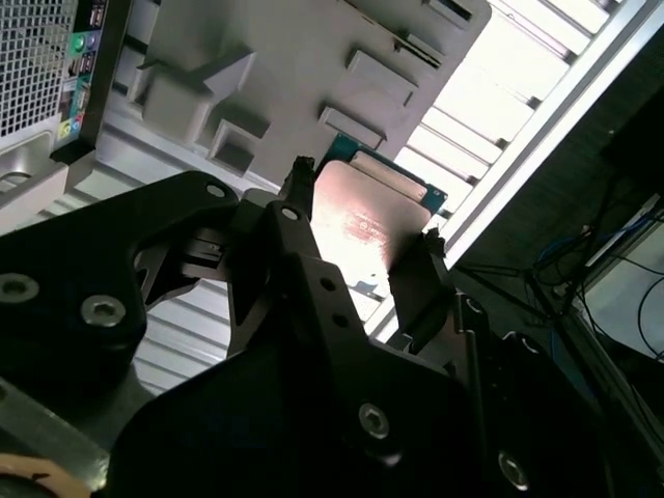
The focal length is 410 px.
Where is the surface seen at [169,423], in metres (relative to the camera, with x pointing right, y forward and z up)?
(-0.022, 0.056, -0.024)

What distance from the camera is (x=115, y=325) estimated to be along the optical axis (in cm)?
6.3

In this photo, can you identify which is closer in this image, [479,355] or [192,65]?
[479,355]

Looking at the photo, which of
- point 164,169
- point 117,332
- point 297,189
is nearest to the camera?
point 117,332

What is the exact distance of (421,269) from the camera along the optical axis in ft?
0.461

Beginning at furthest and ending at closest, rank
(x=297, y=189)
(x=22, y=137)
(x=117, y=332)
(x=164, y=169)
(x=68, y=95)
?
(x=164, y=169)
(x=68, y=95)
(x=22, y=137)
(x=297, y=189)
(x=117, y=332)

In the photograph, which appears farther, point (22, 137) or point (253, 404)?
point (22, 137)

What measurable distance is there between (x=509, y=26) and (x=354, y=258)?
263 mm

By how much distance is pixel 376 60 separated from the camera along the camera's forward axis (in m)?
0.311

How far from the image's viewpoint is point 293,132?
35.2 centimetres

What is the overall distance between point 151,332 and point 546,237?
126.9 cm

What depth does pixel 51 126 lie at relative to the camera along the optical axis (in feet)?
0.993

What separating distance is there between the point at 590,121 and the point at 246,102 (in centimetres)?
117.2

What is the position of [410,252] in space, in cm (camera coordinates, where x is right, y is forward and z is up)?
(2.9, 15.0, -0.2)

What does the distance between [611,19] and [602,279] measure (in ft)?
3.859

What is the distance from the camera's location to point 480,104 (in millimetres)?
339

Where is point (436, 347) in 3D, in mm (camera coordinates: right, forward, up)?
(29, 111, -27)

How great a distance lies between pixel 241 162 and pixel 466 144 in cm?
19.5

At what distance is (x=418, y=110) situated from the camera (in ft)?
1.105

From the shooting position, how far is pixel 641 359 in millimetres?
1548

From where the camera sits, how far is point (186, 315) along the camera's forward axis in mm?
477

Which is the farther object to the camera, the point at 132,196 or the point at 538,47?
the point at 538,47

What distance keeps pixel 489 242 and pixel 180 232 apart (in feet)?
4.556
